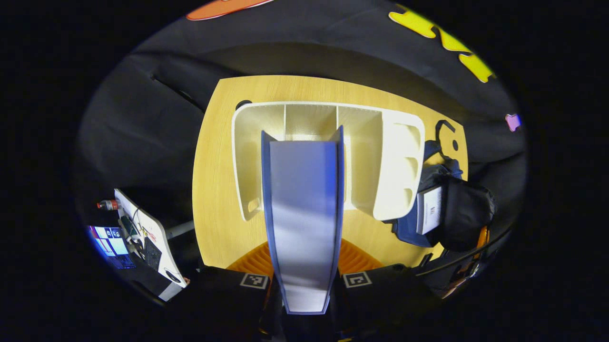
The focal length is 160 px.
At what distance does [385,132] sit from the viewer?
193 mm

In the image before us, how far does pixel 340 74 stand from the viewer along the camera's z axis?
0.33 m

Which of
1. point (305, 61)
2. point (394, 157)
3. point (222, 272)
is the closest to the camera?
point (222, 272)

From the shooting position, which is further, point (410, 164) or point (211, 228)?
point (211, 228)

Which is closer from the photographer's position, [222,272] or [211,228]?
[222,272]

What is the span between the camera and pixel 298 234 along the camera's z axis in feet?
0.29

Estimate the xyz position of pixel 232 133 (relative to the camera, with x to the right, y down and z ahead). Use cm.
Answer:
(-10.3, -6.5, 19.5)

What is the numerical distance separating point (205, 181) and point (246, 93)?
0.30m

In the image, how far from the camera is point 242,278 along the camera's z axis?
0.06 metres

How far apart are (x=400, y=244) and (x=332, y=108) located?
0.49 metres

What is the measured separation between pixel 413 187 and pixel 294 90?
1.252 ft

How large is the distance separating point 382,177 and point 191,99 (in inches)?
31.10

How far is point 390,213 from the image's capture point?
0.741 ft

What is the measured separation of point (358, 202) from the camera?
0.31m

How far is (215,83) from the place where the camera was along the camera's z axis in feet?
1.28

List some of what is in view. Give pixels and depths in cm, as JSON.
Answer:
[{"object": "book", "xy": [303, 208], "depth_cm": 8.8}, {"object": "table", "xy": [214, 190], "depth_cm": 35.2}, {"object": "white bookshelf", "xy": [399, 166], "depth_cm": 20.9}]

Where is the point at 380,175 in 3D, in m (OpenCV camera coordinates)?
(0.117, 0.006, 0.211)

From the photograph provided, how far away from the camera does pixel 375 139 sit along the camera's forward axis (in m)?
0.22
